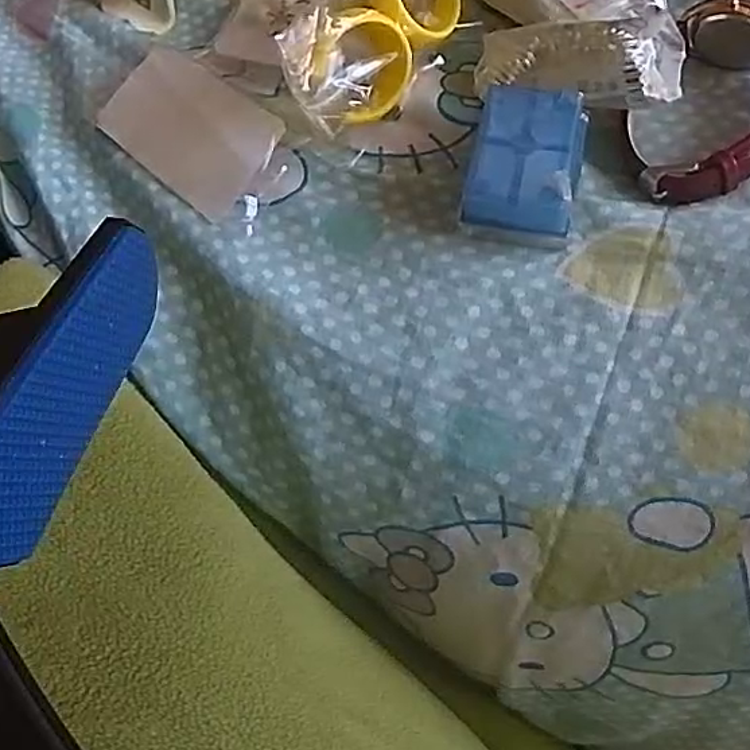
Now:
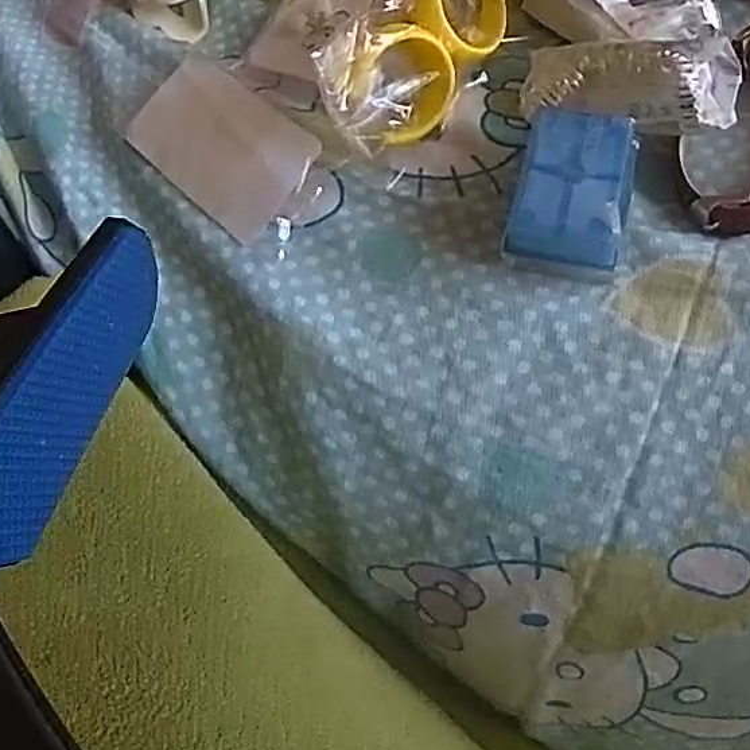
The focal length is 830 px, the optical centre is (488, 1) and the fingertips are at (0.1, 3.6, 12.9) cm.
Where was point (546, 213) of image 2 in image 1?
[499, 184]
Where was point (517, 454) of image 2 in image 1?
[478, 416]
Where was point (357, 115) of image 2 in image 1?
[319, 95]
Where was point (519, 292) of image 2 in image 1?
[475, 261]
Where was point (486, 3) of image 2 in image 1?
out of view
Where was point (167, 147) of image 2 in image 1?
[137, 133]
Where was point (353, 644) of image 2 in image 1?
[331, 616]
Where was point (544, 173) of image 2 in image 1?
[497, 145]
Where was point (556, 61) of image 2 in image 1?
[508, 42]
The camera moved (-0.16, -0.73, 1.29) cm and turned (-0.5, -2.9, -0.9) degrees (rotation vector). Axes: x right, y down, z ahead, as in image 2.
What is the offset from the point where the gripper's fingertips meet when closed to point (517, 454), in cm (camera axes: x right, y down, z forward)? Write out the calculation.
In image 1: (478, 416)
Lens distortion: too large to triangulate
Estimated depth ~ 19.3 cm
Right of the camera ~ 0.8 cm
Down from the camera ~ 11.8 cm
From the fingertips = (right, down, depth) - fingertips = (0.8, 11.8, 19.3) - (0.1, 3.6, 12.9) = (0.7, 8.2, 6.4) cm
Between the fingers? no
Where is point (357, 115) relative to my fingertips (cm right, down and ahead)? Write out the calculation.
In image 1: (319, 95)
Lens distortion: small
With the camera's turn undone = (319, 95) rotated by (0.5, 2.9, 0.9) degrees = (361, 85)
Parallax in y = 85 - 115 = -30 px
Pixels from centre = 85 - 1 = 84 px
Depth = (focal length * move down - pixels from centre * move ahead) / parallax = (830 * (-0.73) - 84 * 1.29) / (-30) = (-605.9 - 108.36) / (-30) = -714.26 / (-30) = 23.8 cm
Right of the camera = (x - centre x) * depth / focal length = (357 - 488) * 23.8 / 830 = -3.8 cm
Down from the camera = (y - centre y) * depth / focal length = (115 - 1) * 23.8 / 830 = 3.3 cm
From the fingertips = (right, down, depth) - fingertips = (-3.8, 3.3, 23.8) - (0.1, 3.6, 12.9) = (-3.9, -0.3, 10.9) cm
Between the fingers? no
